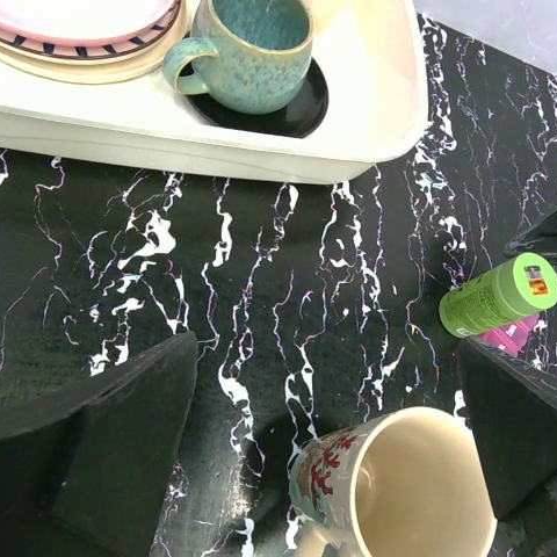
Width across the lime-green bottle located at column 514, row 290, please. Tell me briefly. About 46 millimetres.
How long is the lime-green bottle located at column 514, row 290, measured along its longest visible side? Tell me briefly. close to 113 millimetres
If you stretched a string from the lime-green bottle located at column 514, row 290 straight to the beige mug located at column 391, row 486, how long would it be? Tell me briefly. They're about 179 millimetres apart.
